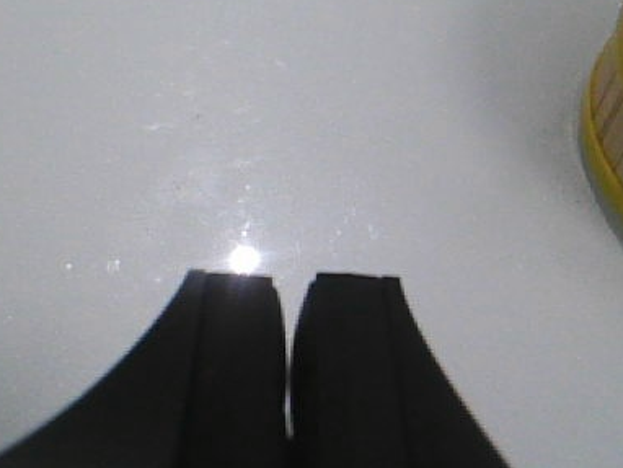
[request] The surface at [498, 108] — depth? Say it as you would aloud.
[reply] forty-three centimetres
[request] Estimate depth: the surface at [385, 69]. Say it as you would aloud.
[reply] forty-four centimetres
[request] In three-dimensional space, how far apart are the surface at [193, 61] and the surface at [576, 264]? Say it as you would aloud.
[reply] twenty-three centimetres
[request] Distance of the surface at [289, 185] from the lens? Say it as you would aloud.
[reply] thirty-nine centimetres
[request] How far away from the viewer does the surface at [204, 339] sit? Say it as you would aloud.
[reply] ten centimetres
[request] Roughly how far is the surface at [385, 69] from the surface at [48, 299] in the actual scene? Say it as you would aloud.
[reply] twenty-two centimetres
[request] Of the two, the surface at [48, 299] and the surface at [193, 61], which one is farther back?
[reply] the surface at [193, 61]
